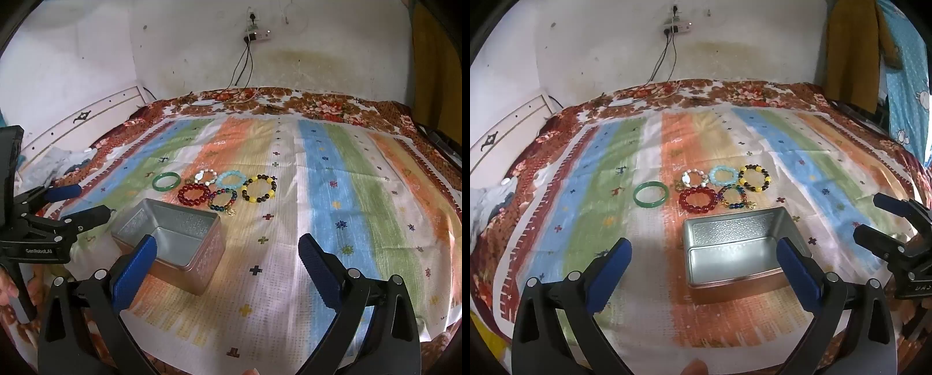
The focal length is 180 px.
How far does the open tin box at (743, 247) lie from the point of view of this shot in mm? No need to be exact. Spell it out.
Two hundred fifty millimetres
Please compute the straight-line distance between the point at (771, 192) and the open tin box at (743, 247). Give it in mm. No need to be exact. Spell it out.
One hundred fifty-one millimetres
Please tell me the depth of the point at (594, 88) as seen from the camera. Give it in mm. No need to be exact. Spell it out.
Eight hundred thirty-eight millimetres
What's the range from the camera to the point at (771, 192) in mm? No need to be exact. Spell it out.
Three hundred forty-nine millimetres
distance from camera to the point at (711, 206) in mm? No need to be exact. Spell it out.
Three hundred twenty-two millimetres
